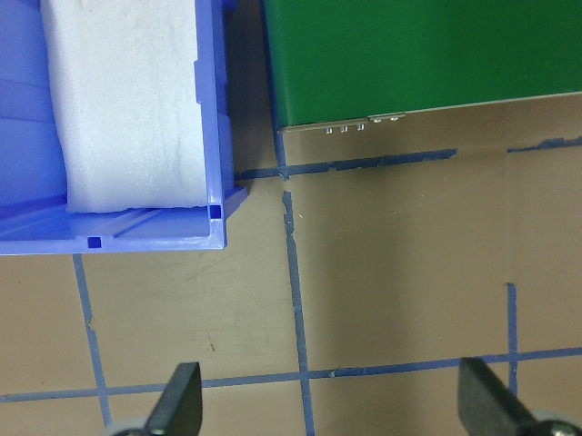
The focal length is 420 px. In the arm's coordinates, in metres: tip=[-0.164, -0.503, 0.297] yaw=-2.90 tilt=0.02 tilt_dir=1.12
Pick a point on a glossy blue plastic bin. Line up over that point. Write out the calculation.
Glossy blue plastic bin: pixel (37, 226)
Going straight down, the gripper lands at: (309, 238)
Error right in the picture: about -0.239 m
Error up in the picture: about 0.030 m
Picture right, in the arm's axes = (cos(yaw), sin(yaw)) = (cos(-2.90), sin(-2.90)) = (-0.971, -0.239)
Picture up, in the arm's axes = (-sin(yaw), cos(yaw)) = (0.239, -0.971)
Move = error right * picture right + error up * picture up = -0.239 * (-0.971, -0.239) + 0.030 * (0.239, -0.971) = (0.239, 0.028) m
New position = tip + move = (-0.164, -0.503) + (0.239, 0.028) = (0.075, -0.475) m
Length of the move = sqrt(0.239^2 + 0.028^2) = 0.241 m
Lined up to begin with (within 0.02 m)? 0.241 >= 0.02, so no
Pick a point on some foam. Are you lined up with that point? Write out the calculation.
Foam: pixel (128, 117)
Going straight down, the gripper lands at: (309, 238)
Error right in the picture: about -0.171 m
Error up in the picture: about 0.128 m
Picture right, in the arm's axes = (cos(yaw), sin(yaw)) = (cos(-2.90), sin(-2.90)) = (-0.971, -0.239)
Picture up, in the arm's axes = (-sin(yaw), cos(yaw)) = (0.239, -0.971)
Move = error right * picture right + error up * picture up = -0.171 * (-0.971, -0.239) + 0.128 * (0.239, -0.971) = (0.197, -0.083) m
New position = tip + move = (-0.164, -0.503) + (0.197, -0.083) = (0.033, -0.586) m
Length of the move = sqrt(0.197^2 + (-0.083)^2) = 0.214 m
Lined up (within 0.02 m)? 0.214 >= 0.02, so no
